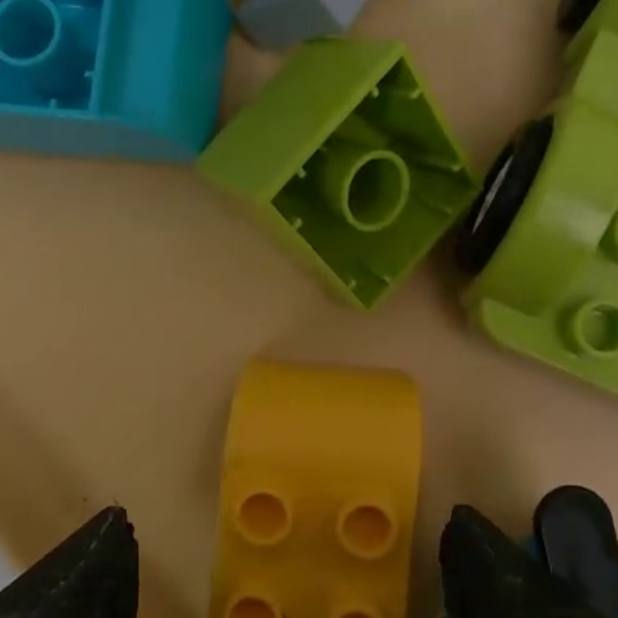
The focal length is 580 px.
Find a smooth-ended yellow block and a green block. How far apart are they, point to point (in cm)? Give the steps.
Smooth-ended yellow block: pixel (321, 450), depth ~ 9.3 cm
Green block: pixel (350, 172), depth ~ 9.1 cm
Offset in the image plane ~ 4.5 cm
Depth offset = 9.3 - 9.1 = 0.2 cm
Distance = sqrt(offset in the image plane**2 + depth offset**2) = sqrt(4.5**2 + 0.2**2) = 4.5 cm
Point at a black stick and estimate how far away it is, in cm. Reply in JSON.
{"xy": [581, 549], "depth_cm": 8.5}
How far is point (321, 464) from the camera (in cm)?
9.2
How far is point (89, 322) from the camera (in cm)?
11.8
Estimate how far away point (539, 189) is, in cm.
8.2
